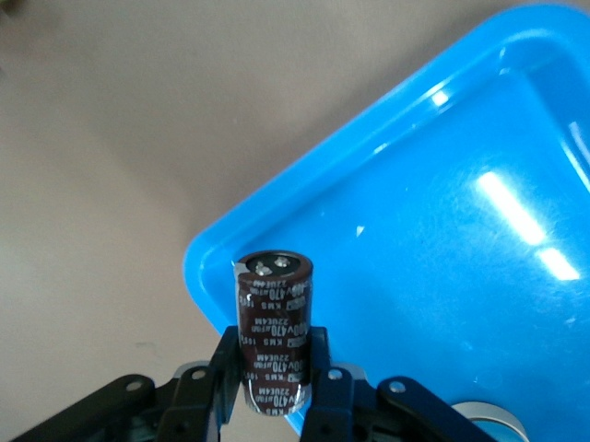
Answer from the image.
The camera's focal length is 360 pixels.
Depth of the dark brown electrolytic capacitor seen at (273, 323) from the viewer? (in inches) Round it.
5in

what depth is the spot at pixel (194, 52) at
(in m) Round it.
0.23m

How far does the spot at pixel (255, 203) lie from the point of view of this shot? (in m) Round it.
0.21m

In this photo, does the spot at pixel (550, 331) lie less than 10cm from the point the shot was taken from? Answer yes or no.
no

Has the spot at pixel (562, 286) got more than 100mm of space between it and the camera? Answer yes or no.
yes

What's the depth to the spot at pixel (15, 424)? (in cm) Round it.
38cm

